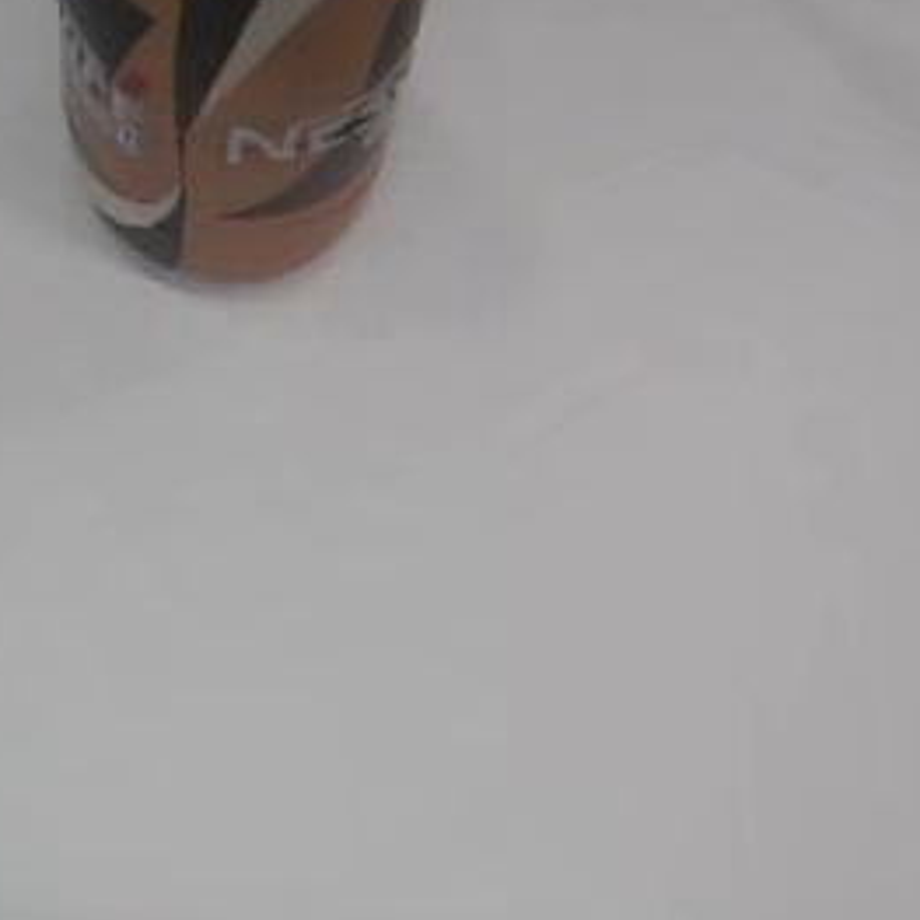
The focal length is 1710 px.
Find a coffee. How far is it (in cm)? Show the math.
Pixel: (239, 103)
Opposite edges: (61, 89), (400, 89)
Apparent span = 400 − 61 = 339 px
Actual span ≈ 5.6 cm
Depth = focal length × actual span ÷ apparent span = 1710 × 5.6 ÷ 339 = 28.2 cm
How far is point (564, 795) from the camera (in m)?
0.327
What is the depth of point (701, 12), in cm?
36.2
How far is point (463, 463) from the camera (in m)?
0.334
